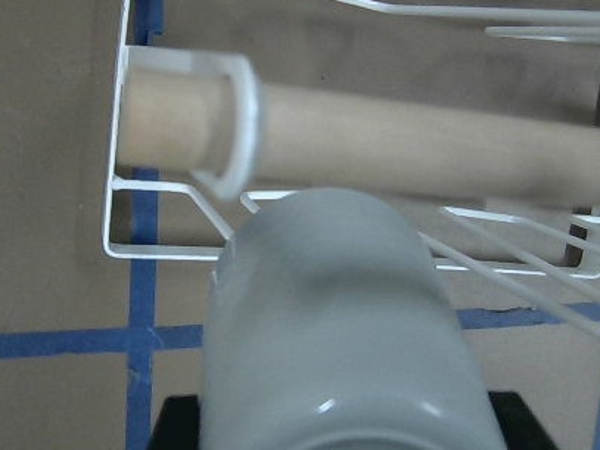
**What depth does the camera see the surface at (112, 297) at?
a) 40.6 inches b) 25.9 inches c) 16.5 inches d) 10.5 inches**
d)

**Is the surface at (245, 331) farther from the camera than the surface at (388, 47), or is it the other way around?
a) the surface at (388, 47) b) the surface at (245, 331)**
a)

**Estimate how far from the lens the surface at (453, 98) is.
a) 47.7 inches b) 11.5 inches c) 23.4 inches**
b)

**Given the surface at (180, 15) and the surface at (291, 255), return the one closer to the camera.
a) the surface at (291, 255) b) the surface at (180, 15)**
a)

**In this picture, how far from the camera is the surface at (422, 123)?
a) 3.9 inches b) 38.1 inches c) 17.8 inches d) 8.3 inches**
a)

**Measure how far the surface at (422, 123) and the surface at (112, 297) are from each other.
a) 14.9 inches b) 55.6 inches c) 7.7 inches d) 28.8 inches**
c)

